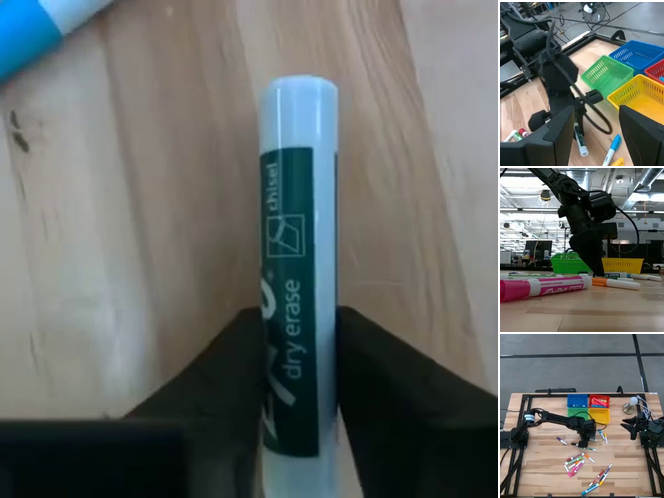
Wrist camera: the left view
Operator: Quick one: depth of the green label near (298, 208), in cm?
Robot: 8.6 cm
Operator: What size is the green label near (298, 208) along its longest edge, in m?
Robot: 0.059 m
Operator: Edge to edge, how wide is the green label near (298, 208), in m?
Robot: 0.010 m
